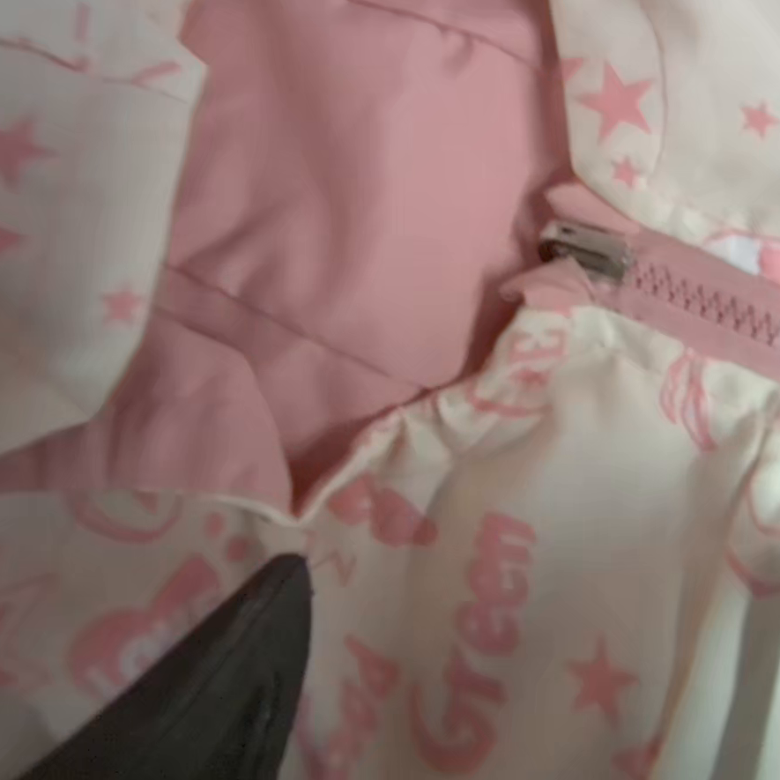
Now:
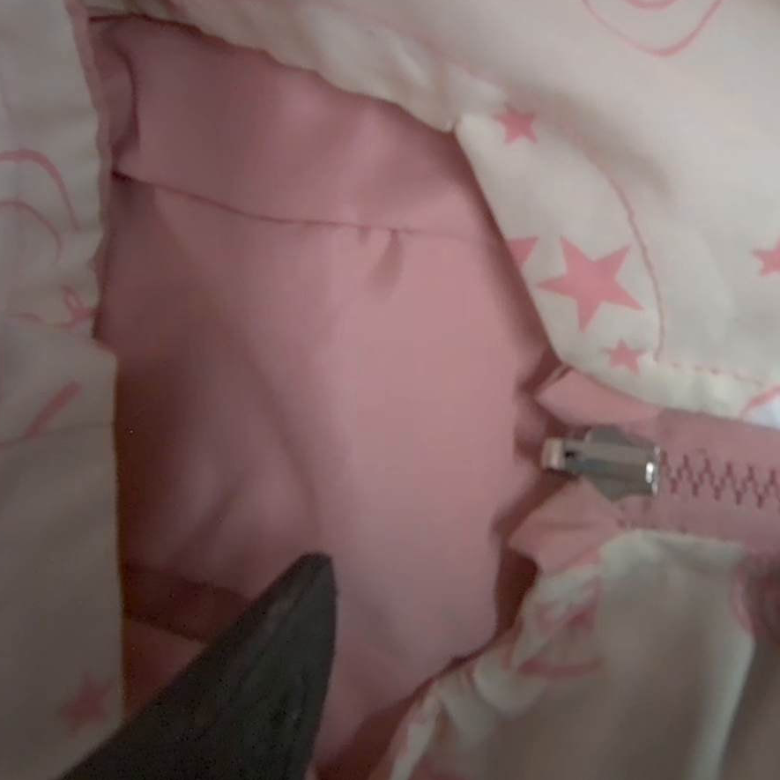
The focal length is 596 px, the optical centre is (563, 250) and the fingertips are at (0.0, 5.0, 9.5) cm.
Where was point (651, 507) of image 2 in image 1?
[618, 294]
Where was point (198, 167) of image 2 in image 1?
out of view
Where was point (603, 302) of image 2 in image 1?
[622, 121]
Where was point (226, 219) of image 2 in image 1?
out of view
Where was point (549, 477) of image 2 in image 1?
[538, 256]
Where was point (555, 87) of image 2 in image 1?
out of view
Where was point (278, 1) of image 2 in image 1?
out of view
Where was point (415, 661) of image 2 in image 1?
[390, 381]
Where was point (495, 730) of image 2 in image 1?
[445, 457]
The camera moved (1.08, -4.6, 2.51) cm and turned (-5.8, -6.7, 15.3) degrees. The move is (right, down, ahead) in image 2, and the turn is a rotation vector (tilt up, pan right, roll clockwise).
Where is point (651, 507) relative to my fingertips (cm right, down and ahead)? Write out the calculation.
In image 1: (618, 294)
Lens distortion: small
Without the rotation = (618, 294) rotated by (5.8, 6.7, -15.3) degrees = (690, 209)
Shift in y = 209 - 507 = -298 px
Pixels from centre = 209 - 250 = -41 px
Depth = (focal length · move down - pixels from centre · move ahead) / shift = (596 · (-4.6) - (-41) · 2.51) / (-298) = (-2741.6 - (-102.91)) / (-298) = -2638.69 / (-298) = 8.9 cm
Right of the camera ≈ 1.3 cm
Down from the camera ≈ 3.6 cm
From the fingertips = (right, down, depth) - fingertips = (1.3, 3.6, 8.9) - (0.0, 5.0, 9.5) = (1.3, -1.4, -0.6) cm
Between the fingers? maybe
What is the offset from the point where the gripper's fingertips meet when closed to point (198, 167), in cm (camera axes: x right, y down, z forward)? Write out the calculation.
In image 1: out of view, so can't triangulate
Estimated depth ≈ 11.7 cm
Right of the camera = (x - centre x) · depth / focal length = (198 - 563) · 11.7 / 596 = -7.2 cm
Down from the camera = (y - centre y) · depth / focal length = (167 - 250) · 11.7 / 596 = -1.6 cm
From the fingertips = (right, down, depth) - fingertips = (-7.2, -1.6, 11.7) - (0.0, 5.0, 9.5) = (-7.2, -6.6, 2.2) cm
Between the fingers? no
